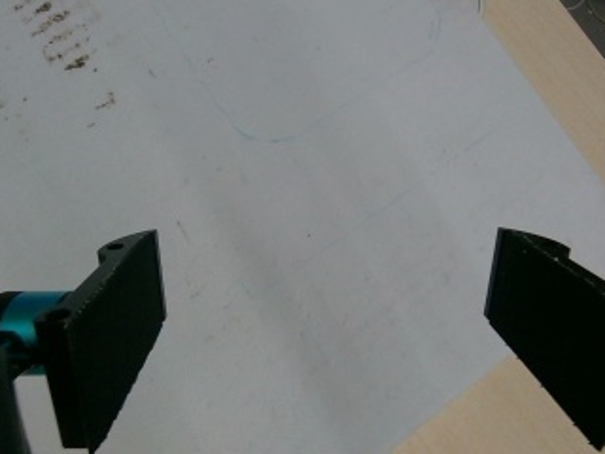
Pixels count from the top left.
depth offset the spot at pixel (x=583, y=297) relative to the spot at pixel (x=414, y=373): -184 millimetres
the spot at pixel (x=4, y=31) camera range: 254 millimetres
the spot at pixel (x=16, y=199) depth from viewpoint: 239 millimetres
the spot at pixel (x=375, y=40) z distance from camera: 294 millimetres
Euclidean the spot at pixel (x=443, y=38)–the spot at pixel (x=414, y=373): 235 millimetres
